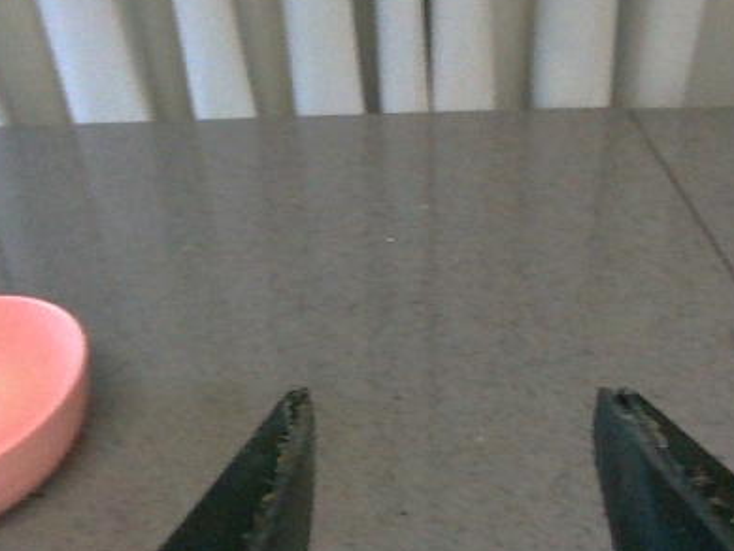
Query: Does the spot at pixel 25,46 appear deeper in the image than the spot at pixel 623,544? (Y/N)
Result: Y
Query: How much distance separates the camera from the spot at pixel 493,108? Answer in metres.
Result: 0.696m
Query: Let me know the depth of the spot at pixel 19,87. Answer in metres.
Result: 0.718m
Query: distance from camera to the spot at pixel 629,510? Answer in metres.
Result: 0.089m
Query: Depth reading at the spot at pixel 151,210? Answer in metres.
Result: 0.564m
